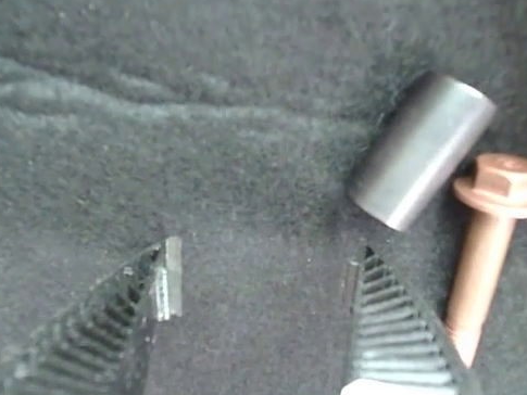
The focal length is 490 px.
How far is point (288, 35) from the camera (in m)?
0.122
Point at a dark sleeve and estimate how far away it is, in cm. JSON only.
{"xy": [421, 165], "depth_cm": 11.9}
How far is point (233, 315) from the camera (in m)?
0.149
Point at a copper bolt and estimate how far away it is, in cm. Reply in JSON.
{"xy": [489, 229], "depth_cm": 13.1}
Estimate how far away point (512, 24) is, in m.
0.122
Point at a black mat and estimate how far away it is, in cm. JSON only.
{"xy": [99, 98], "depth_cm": 12.7}
